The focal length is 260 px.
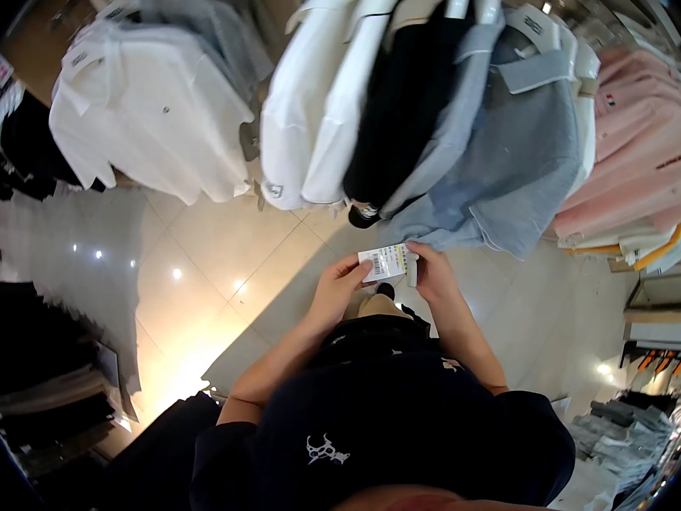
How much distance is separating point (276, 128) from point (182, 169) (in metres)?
0.539

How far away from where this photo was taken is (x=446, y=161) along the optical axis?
1.013 feet

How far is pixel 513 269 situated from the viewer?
4.425 ft

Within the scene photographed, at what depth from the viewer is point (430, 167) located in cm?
32.5

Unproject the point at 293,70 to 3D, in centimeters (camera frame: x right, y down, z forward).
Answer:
(-5.2, -19.7, 22.5)

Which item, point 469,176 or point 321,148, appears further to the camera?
point 469,176

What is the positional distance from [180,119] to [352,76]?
1.447 feet

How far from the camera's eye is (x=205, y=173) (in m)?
0.685

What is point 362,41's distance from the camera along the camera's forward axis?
21.9 cm

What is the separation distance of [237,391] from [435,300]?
1.120ft

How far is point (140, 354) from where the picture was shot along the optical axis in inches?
47.73

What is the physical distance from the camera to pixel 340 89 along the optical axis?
0.250m

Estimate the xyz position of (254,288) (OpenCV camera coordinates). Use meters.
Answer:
(-0.448, 0.174, 1.304)

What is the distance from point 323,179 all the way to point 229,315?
116.4 cm

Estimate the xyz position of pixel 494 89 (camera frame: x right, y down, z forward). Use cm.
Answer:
(24.3, -26.0, 29.8)

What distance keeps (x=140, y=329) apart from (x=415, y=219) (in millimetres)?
1706

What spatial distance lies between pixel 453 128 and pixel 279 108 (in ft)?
0.677

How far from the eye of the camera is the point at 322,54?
0.220 m

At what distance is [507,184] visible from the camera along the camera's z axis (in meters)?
0.379
